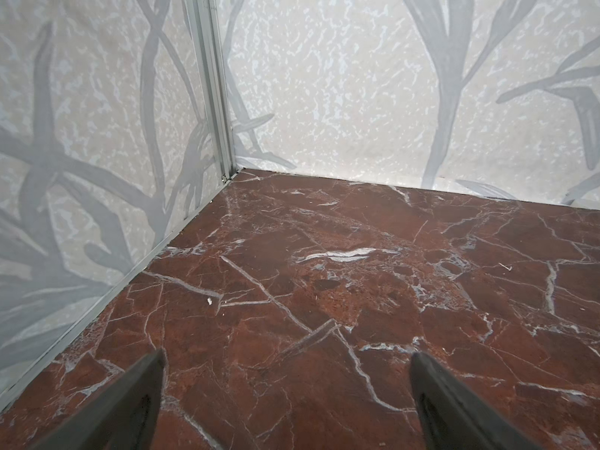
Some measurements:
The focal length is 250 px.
Determine whether the spot at pixel [178, 128] or the spot at pixel [70, 117] is closer to the camera.
The spot at pixel [70, 117].

Which has the lower depth value, the spot at pixel [455, 357] or the spot at pixel [504, 87]?
The spot at pixel [455, 357].

Would you say the spot at pixel [415, 261] lies more than 20 centimetres from where the camera is?
Yes.

How far away from the viewer does the spot at pixel [22, 126] sit? Use cm.
21.3 centimetres.

The spot at pixel [116, 94] — depth? Use cm.
29.4 centimetres.

